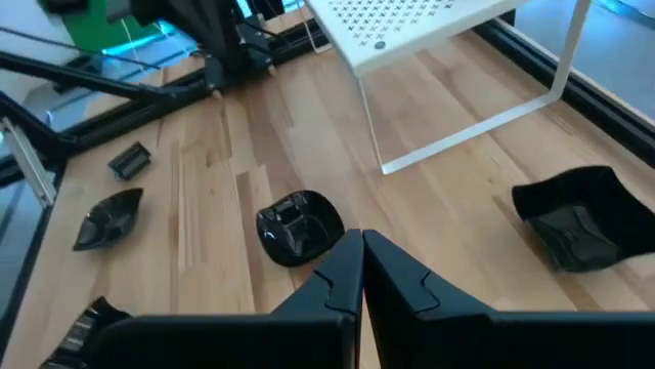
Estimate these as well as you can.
Query: Need depth of the point at 625,249 from the camera. (in millimetres)
Result: 271 mm
Query: what is distance between the point at 165,304 and the point at 505,55
(in millimetres)
Result: 533 mm
Query: I'm checking: the point at 343,161 further than 800 mm from the camera?
Result: no
